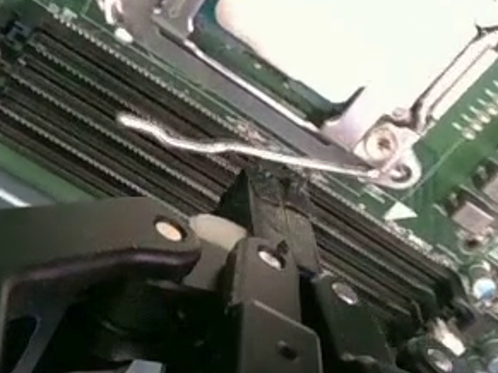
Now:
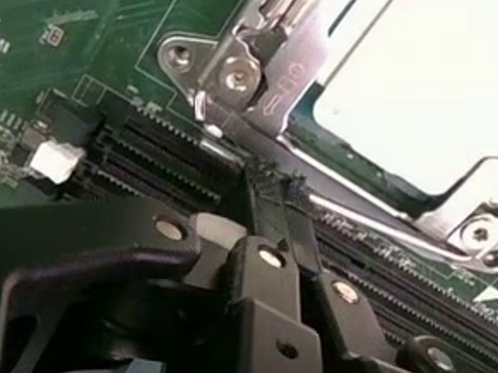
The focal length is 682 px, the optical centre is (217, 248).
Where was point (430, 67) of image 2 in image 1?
out of view
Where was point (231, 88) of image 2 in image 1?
out of view
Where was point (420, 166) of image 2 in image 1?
[320, 72]
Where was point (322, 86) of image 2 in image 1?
out of view
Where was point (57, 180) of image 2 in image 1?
out of view
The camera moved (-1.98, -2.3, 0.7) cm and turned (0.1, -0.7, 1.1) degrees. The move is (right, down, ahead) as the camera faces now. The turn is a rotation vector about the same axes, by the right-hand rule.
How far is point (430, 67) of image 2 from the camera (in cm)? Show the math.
Match in image 1: out of view, so can't triangulate
Estimated depth ≈ 13.8 cm
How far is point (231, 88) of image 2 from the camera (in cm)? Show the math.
Match in image 1: out of view, so can't triangulate
Estimated depth ≈ 14.5 cm
